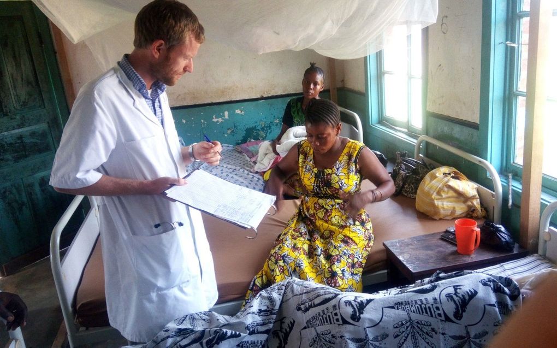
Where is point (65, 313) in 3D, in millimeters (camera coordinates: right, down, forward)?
(-1014, 662, 2041)

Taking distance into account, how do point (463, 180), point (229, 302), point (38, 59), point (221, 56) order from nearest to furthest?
point (229, 302) → point (463, 180) → point (38, 59) → point (221, 56)

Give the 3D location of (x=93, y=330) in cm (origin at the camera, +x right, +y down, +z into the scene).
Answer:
(-90, 76, 209)

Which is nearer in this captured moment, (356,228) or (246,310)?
(246,310)

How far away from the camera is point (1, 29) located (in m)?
3.51

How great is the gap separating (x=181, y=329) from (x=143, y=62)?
95 cm

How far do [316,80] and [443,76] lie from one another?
1080 millimetres

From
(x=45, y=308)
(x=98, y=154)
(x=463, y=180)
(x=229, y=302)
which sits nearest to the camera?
(x=98, y=154)

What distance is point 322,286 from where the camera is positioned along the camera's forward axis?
4.91 ft

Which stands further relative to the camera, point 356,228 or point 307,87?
point 307,87

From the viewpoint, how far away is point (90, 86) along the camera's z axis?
146 cm

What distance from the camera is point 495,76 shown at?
94.0 inches

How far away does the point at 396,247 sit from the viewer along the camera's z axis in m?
2.08

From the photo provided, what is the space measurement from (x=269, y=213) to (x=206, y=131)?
2.22 metres

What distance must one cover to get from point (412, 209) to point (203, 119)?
2831 mm

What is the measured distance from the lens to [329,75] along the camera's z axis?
192 inches

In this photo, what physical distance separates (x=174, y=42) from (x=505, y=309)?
4.48 feet

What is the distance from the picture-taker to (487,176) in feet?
8.29

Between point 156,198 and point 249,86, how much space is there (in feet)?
11.5

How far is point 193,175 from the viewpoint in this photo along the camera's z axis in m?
1.65

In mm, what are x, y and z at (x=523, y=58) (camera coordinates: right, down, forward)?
(1319, -619, 2307)

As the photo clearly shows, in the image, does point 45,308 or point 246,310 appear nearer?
point 246,310

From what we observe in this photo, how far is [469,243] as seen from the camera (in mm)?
1950
